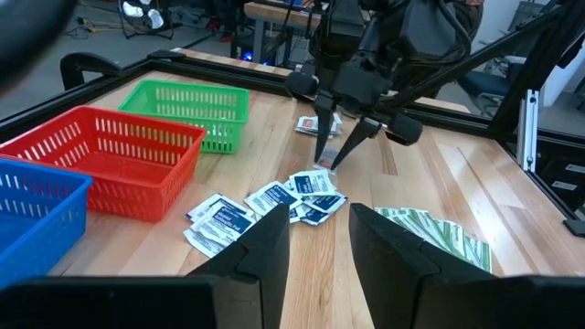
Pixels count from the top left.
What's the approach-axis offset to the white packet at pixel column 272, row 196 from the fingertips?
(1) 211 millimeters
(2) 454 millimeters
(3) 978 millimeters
1

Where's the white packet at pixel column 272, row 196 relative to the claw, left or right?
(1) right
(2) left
2

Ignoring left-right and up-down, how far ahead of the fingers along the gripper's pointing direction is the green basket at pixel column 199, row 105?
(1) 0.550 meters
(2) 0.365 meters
2

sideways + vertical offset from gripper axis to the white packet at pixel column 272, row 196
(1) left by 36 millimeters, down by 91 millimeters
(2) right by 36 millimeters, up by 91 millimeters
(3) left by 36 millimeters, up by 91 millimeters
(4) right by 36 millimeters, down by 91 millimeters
1

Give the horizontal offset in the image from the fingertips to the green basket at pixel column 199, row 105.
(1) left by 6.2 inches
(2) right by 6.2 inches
1

